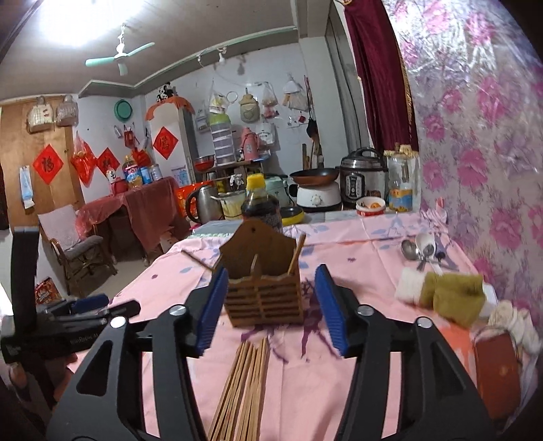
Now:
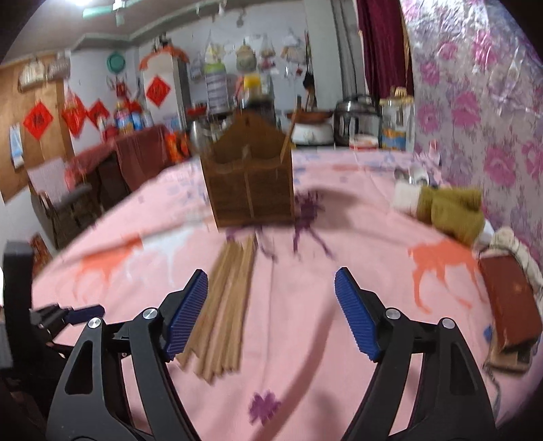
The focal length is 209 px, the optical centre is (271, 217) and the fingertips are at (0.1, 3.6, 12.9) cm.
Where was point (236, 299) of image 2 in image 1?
[252, 399]
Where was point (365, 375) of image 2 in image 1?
out of view
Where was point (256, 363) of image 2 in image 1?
out of view
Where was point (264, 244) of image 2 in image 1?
[275, 346]
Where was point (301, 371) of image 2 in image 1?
out of view
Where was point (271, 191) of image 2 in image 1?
[280, 298]
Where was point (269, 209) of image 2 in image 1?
[279, 311]
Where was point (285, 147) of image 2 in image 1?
[293, 260]
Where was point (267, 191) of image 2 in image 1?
[277, 298]
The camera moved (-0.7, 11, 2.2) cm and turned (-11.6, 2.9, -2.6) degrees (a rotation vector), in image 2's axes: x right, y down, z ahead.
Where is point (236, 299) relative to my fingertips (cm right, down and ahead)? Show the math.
In image 1: (252, 399)
Lens distortion: too large to triangulate
Depth by eye ~ 23.1 cm
Right of the camera ~ -4.2 cm
Down from the camera ~ 9.7 cm
Offset = (right, down, depth) - fingertips = (-4.2, 9.7, 23.1) - (0.1, 3.6, 12.9) = (-4.3, 6.1, 10.2) cm
Between the fingers? no
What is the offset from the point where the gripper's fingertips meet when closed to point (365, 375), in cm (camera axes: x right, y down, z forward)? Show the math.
In image 1: out of view, so can't triangulate
Depth by eye ~ 13.2 cm
Right of the camera ~ 8.3 cm
Down from the camera ~ 14.1 cm
Offset = (right, down, depth) - fingertips = (8.3, 14.1, 13.2) - (0.1, 3.6, 12.9) = (8.2, 10.5, 0.3) cm
Between the fingers? no
